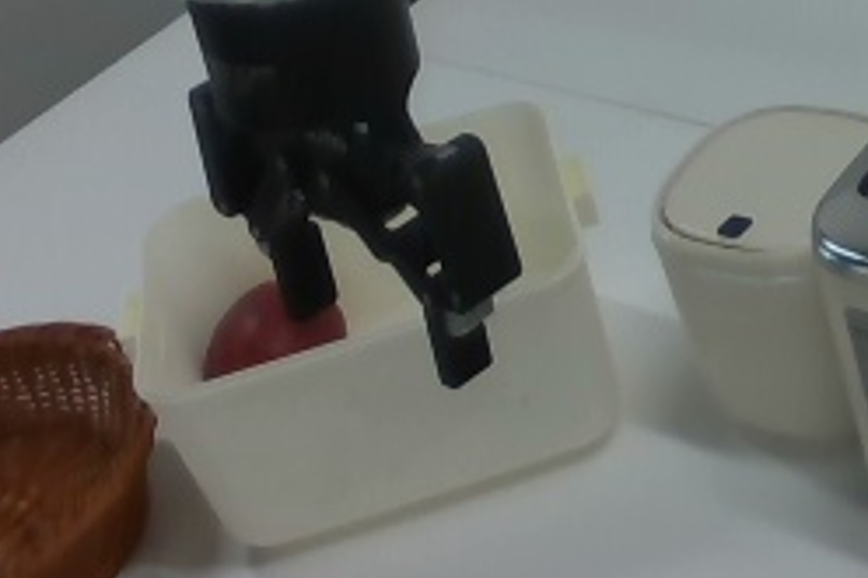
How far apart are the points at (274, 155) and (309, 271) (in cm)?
8.3
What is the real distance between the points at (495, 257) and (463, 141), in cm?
4.7
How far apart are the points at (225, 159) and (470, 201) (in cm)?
12.7
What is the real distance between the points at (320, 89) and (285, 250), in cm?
12.4
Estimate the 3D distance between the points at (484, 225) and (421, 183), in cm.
3.1
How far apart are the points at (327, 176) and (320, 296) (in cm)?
10.7
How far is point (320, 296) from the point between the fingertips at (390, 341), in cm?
4.4
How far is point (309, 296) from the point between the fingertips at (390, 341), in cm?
4.5
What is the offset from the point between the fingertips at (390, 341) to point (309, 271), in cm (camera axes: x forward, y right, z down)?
1.9, -3.5, -2.6
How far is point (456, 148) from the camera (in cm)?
74.9
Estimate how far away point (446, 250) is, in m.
0.751
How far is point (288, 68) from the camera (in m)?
0.734
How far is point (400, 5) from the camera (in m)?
0.759
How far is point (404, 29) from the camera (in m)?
0.761
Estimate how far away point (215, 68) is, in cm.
75.0
